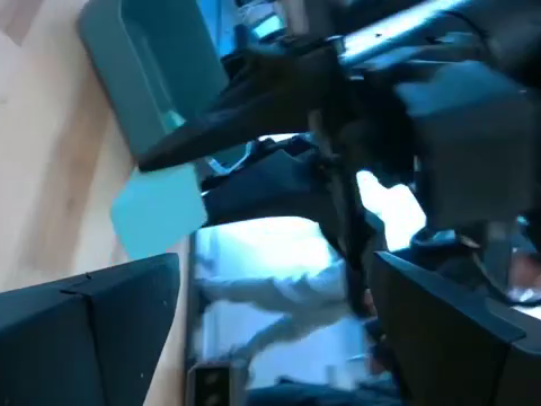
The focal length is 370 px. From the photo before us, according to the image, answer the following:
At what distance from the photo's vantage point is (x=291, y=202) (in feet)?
0.605

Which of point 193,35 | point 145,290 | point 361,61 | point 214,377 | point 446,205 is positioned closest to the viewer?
point 145,290

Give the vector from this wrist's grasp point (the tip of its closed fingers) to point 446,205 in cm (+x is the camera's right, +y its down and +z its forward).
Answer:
(6.0, -1.9, 2.3)

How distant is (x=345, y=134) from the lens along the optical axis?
0.538ft

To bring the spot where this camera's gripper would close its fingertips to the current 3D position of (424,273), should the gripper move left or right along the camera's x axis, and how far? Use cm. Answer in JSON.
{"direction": "right", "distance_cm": 3.6}

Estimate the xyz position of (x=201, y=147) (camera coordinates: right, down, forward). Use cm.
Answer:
(-3.1, -2.4, 15.9)

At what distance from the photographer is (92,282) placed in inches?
2.89

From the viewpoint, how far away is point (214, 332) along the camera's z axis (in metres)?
0.382

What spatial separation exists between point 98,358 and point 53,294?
0.047 ft

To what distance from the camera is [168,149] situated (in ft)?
0.524

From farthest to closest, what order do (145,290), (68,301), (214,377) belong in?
(214,377), (145,290), (68,301)

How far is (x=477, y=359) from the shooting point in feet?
0.219

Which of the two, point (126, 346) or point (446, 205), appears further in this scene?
point (446, 205)

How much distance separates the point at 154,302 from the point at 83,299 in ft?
0.073

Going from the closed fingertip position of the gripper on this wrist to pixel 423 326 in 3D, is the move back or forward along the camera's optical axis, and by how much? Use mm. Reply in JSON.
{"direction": "back", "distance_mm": 28}

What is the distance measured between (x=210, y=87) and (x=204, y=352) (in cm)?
29.8

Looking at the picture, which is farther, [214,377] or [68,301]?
[214,377]

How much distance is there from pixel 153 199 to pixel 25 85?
18.7 cm

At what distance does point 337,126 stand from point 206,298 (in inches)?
11.18

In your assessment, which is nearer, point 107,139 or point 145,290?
point 145,290

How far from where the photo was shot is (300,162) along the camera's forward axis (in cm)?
20.4

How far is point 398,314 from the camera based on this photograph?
0.091 m

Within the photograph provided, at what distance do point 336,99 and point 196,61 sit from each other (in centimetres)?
32.3

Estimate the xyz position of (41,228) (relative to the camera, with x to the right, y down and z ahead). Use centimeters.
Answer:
(-15.3, 1.7, 23.0)

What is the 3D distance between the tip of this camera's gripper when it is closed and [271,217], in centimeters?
7.3

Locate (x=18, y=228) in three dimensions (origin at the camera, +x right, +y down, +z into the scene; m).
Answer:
(-0.158, 0.016, 0.214)

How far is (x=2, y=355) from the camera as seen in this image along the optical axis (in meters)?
0.037
